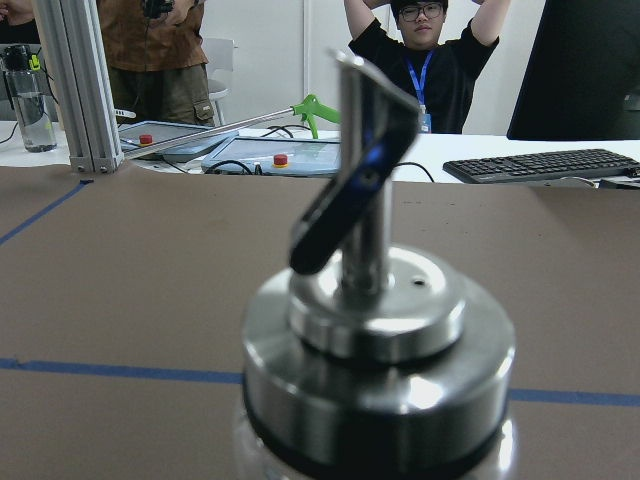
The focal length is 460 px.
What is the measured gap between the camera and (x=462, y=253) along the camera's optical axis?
471mm

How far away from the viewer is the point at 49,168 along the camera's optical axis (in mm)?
674

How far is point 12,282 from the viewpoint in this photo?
409 mm

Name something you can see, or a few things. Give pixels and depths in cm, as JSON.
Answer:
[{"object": "keyboard", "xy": [545, 165], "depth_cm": 99.8}]

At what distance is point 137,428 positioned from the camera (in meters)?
0.273

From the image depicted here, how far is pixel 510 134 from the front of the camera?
731 mm

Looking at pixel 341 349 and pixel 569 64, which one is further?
pixel 569 64

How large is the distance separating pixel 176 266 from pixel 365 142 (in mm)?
337

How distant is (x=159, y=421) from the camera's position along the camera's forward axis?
0.278 metres

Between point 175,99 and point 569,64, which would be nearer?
point 569,64

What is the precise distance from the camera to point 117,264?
0.441 metres

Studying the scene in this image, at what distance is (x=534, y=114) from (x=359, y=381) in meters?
0.689

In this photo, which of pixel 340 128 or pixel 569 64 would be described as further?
pixel 569 64

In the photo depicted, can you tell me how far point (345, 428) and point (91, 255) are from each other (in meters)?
0.396

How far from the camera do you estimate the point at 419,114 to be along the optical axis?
5.49 inches

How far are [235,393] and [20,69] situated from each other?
3.484 ft

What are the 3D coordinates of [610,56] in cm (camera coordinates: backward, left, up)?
(-68.0, -42.8, 26.9)

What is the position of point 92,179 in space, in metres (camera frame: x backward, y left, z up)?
(-0.634, 0.313, 0.081)
